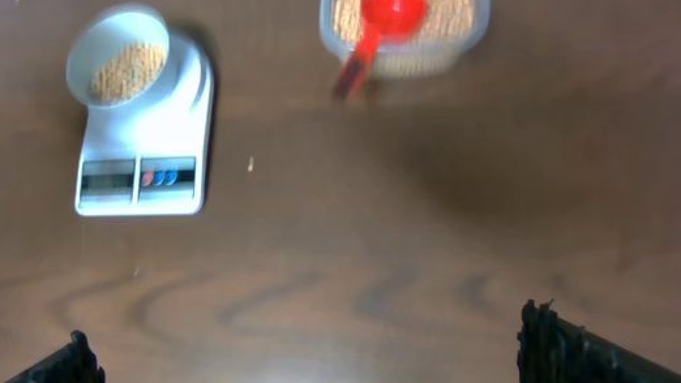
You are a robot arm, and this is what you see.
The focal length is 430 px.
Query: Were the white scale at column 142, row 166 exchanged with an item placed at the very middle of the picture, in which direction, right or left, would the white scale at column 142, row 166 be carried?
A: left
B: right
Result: B: right
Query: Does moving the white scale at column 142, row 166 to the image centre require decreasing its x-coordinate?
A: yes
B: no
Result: B: no
